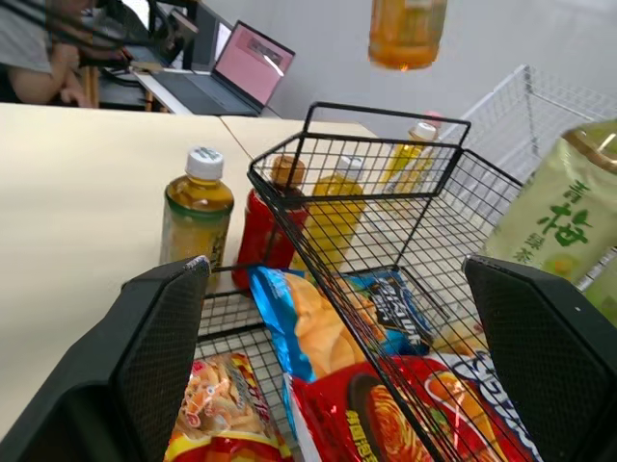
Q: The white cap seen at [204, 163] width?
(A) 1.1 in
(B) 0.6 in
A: A
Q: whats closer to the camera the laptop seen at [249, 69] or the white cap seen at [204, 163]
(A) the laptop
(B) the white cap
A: B
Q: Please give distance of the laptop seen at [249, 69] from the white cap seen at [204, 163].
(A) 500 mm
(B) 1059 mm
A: B
